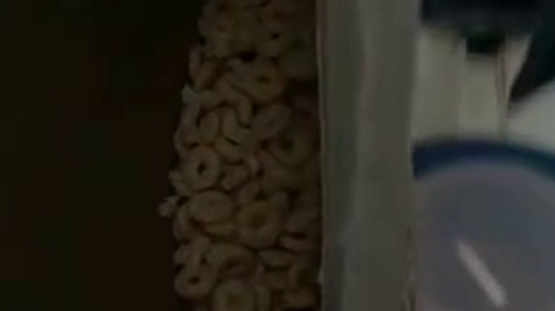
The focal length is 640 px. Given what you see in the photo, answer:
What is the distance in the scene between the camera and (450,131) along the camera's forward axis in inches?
29.35

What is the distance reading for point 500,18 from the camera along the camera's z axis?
46.1cm

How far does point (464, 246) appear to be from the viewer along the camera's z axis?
24.02 inches

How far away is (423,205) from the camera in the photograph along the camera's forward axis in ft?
1.995

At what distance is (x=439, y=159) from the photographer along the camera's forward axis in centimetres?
71.7

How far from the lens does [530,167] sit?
27.07 inches

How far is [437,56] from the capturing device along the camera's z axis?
0.836 m

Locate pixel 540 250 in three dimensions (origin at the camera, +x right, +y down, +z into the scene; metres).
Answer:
(0.243, 0.089, 0.589)

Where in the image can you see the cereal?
[236, 244]

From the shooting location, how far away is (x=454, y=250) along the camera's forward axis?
0.610 m

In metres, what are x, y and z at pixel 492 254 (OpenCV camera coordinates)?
(0.203, 0.094, 0.600)
